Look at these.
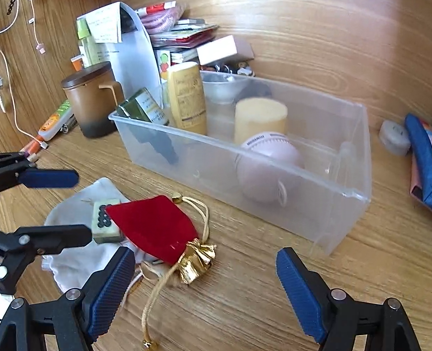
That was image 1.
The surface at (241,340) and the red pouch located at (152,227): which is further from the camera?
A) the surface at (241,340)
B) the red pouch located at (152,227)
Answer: B) the red pouch located at (152,227)
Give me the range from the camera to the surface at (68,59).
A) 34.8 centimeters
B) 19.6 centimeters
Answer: A) 34.8 centimeters
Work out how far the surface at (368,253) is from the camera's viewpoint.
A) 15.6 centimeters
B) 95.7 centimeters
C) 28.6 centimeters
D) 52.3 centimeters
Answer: A) 15.6 centimeters
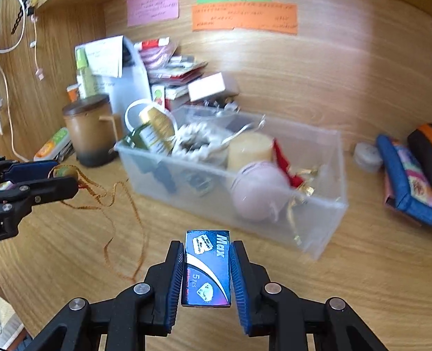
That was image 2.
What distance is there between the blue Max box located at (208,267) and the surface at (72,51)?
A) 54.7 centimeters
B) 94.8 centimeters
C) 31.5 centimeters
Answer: A) 54.7 centimeters
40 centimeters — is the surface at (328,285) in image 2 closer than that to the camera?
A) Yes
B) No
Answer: A) Yes
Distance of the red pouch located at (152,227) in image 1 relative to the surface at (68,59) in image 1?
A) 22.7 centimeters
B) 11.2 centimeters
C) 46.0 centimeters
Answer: C) 46.0 centimeters
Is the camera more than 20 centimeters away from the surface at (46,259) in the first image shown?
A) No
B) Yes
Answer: A) No
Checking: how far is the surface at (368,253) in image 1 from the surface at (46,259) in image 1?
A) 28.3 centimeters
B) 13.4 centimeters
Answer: A) 28.3 centimeters
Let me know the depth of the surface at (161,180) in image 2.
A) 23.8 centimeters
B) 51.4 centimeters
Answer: A) 23.8 centimeters
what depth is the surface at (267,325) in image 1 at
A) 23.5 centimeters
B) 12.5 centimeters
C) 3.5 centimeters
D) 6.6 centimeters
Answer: B) 12.5 centimeters
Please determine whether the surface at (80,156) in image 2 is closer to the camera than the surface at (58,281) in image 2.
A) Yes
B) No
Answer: B) No
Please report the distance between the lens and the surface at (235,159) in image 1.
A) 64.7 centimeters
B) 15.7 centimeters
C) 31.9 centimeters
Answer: B) 15.7 centimeters
